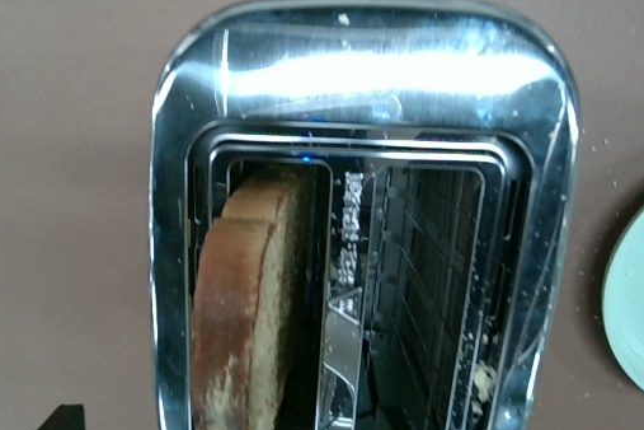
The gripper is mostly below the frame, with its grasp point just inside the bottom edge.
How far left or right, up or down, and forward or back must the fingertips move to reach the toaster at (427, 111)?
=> right: 6.4 centimeters; up: 10.1 centimeters; forward: 0.6 centimeters
